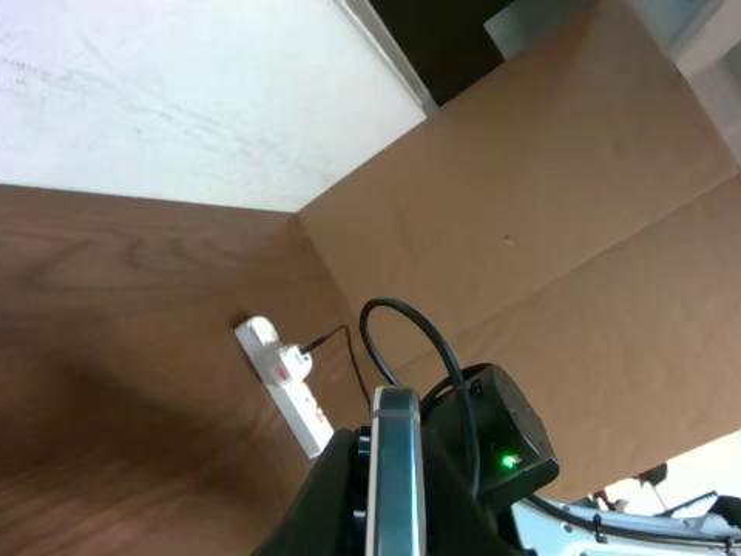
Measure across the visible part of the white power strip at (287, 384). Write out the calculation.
Physical size ≈ 5.7 cm
Edges: (272, 394), (307, 372)
Size in pixels = sqrt((307 - 272)^2 + (394 - 372)^2) = 41 px
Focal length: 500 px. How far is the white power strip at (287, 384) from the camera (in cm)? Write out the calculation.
Distance = focal length * physical size / size in pixels = 500 * 5.7 / 41 = 69.5 cm
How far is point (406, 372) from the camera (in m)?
1.069
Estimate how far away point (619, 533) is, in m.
0.322
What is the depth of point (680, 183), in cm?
87.6
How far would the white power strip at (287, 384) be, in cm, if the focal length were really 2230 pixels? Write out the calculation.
Distance = focal length * physical size / size in pixels = 2230 * 5.7 / 41 = 310.0 cm
